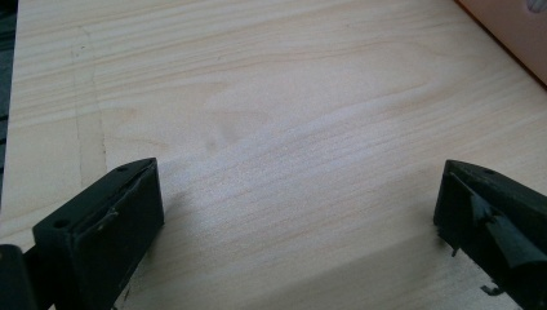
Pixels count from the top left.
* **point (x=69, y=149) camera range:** 10.8 centimeters.
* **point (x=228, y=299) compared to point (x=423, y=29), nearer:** Point (x=228, y=299).
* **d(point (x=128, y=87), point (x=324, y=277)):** 10.9 centimeters.
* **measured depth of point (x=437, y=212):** 8.8 centimeters.
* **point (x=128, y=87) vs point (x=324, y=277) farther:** Point (x=128, y=87).
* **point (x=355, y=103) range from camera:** 11.8 centimeters.
